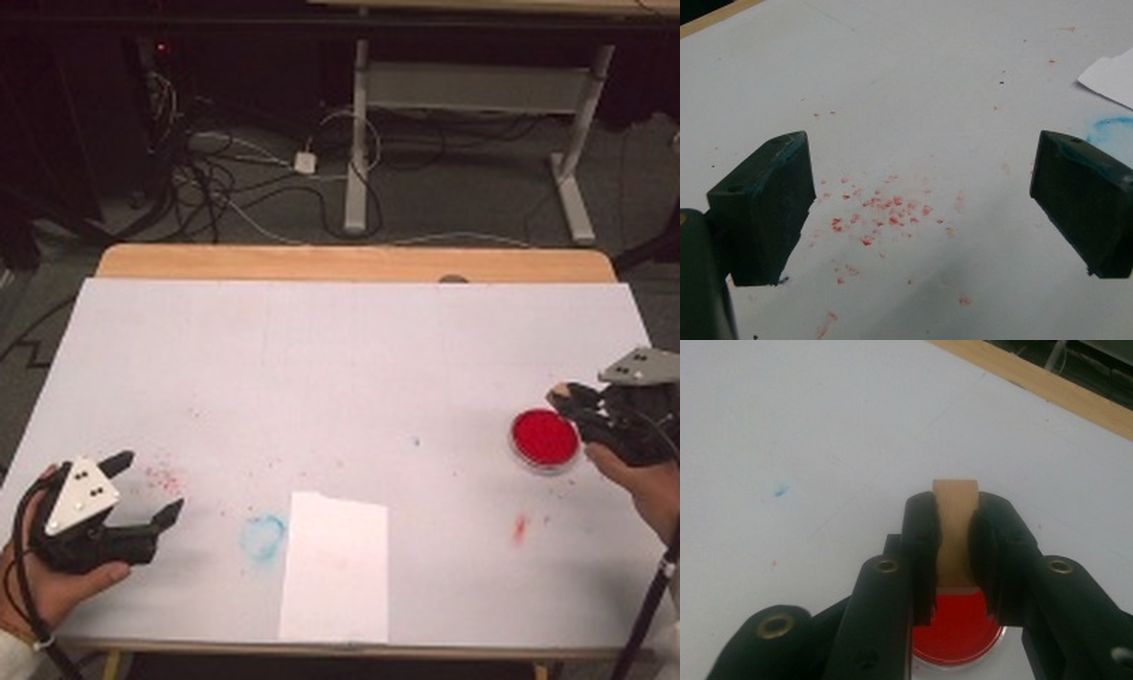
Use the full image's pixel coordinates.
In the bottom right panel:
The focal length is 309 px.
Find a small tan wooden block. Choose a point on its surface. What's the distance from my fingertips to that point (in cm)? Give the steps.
Where the fingertips would meet: at (954, 528), depth ~ 11.2 cm
Small tan wooden block: at (955, 526), depth ~ 9.6 cm
Forward = object depth - fingertip depth = 9.6 - 11.2 = -1.6 cm
Right of the fingertips ~ -0.1 cm
Down from the fingertips ~ -0.1 cm
Distance = sqrt(forward**2 + right**2 + down**2) = sqrt((-1.6)**2 + (-0.1)**2 + (-0.1)**2) = 1.6 cm
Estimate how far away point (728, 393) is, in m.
0.29
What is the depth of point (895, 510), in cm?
24.1
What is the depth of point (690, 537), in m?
0.21
